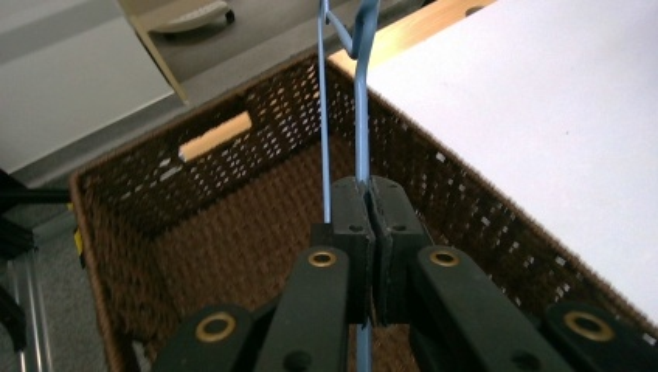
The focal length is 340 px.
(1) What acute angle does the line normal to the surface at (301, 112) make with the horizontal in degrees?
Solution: 1
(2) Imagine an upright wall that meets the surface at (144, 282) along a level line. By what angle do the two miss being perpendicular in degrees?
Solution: 87
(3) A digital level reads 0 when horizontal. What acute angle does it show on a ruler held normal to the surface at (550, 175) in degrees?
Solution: 90
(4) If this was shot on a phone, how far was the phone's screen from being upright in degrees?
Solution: 56
